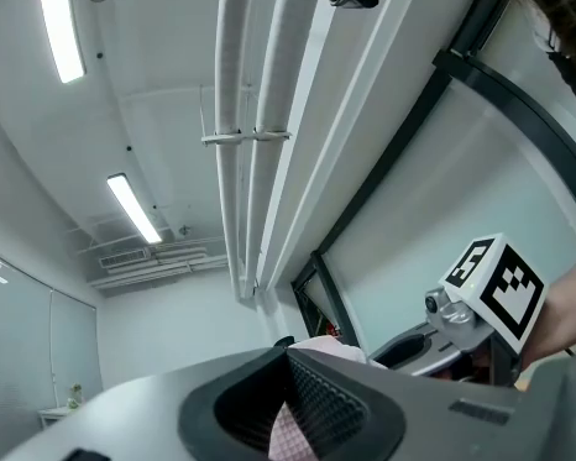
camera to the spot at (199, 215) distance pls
About 2.97 m
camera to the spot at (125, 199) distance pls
About 1.64 m
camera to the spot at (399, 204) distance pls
About 1.03 m
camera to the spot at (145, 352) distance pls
About 2.28 m
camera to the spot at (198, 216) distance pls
About 2.99 m
